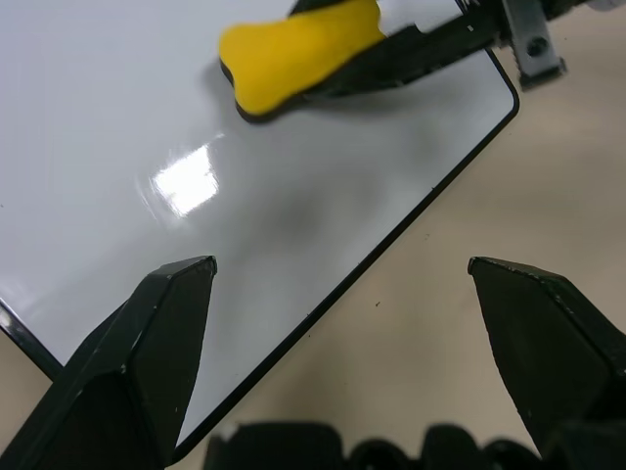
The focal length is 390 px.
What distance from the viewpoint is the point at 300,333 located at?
0.161 meters

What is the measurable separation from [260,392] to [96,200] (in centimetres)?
9.4

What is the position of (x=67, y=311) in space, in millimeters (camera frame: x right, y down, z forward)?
(-82, 25, 128)

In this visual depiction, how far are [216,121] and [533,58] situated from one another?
0.119m

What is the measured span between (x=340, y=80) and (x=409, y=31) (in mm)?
31

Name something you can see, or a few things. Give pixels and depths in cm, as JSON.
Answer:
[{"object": "eraser", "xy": [298, 50], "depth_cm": 15.3}]

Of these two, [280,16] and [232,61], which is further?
[280,16]

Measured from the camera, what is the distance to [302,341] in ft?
0.526

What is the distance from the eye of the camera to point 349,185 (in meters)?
0.182

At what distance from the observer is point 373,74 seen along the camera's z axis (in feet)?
0.485

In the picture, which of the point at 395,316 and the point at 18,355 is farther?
the point at 395,316

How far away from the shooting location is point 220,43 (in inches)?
5.81

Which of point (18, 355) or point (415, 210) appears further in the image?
point (415, 210)

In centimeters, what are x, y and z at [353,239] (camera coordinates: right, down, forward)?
(1.9, 0.1, 17.8)

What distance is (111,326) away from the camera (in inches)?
2.55

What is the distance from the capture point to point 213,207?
154 millimetres

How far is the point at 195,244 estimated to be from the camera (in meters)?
0.149

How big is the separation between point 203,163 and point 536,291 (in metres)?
0.125
